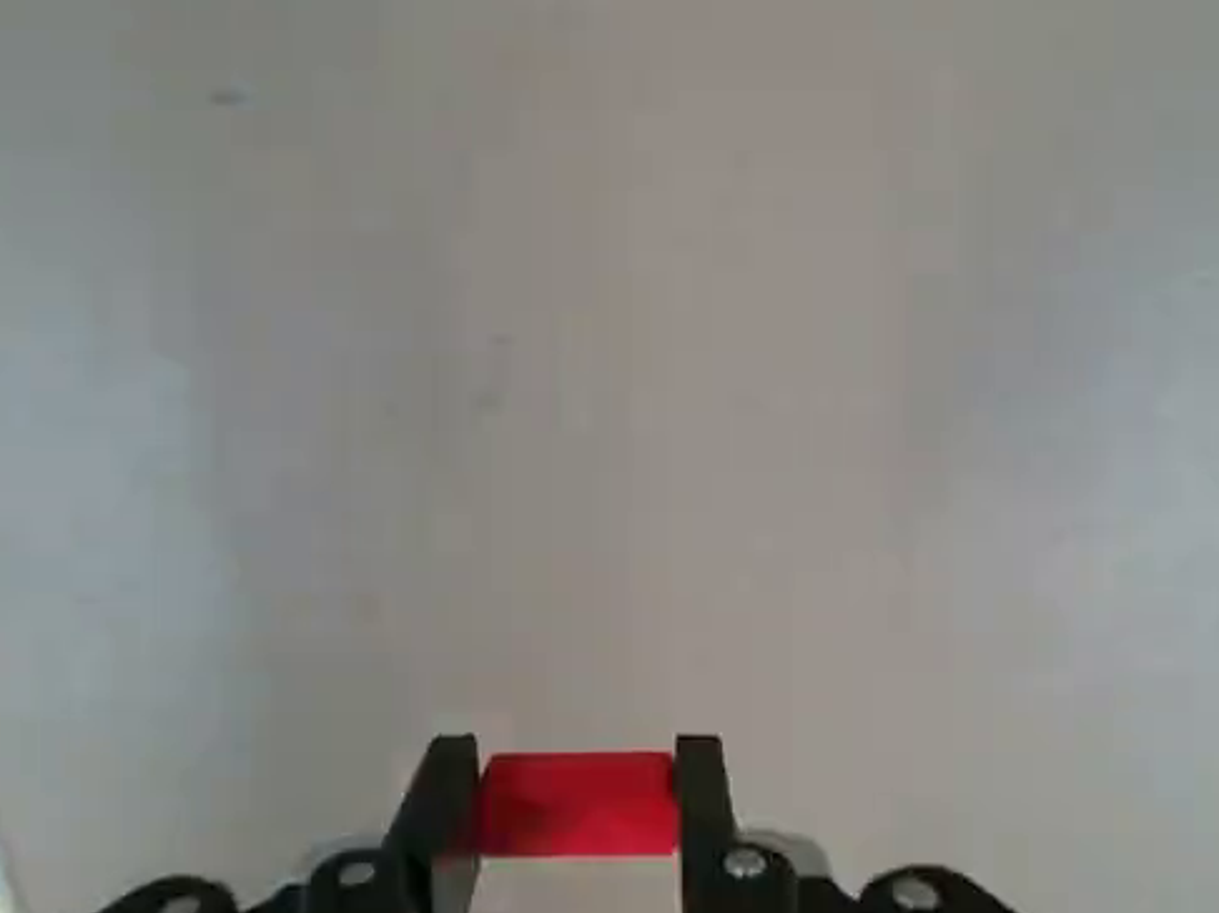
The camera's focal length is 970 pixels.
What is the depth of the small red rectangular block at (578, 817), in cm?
14.4
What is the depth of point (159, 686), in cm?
29.6
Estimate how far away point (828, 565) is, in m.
0.27
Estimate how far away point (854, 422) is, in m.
0.26
